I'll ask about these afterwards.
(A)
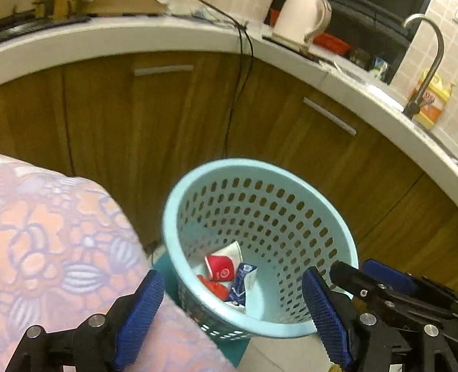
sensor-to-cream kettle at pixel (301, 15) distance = 66.4 cm
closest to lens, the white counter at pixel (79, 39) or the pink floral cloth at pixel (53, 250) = the pink floral cloth
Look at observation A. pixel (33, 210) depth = 15.1 cm
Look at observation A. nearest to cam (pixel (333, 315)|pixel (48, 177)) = pixel (333, 315)
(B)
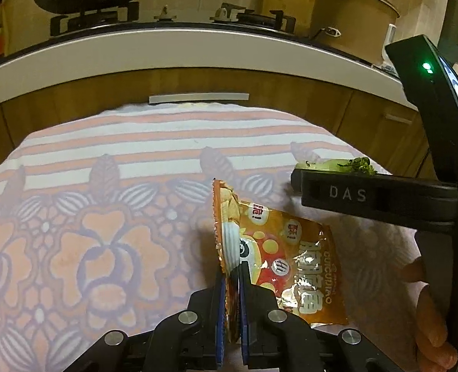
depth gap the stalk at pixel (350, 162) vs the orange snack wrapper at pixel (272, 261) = 6.5 cm
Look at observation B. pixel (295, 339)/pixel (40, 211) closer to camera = pixel (295, 339)
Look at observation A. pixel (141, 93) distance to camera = 41.8 cm
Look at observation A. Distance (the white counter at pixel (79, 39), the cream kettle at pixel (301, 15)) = 75.2 cm
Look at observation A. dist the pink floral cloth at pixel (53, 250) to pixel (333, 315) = 18.5 cm
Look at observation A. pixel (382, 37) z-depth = 71.9 cm
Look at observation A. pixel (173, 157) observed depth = 63.3 cm
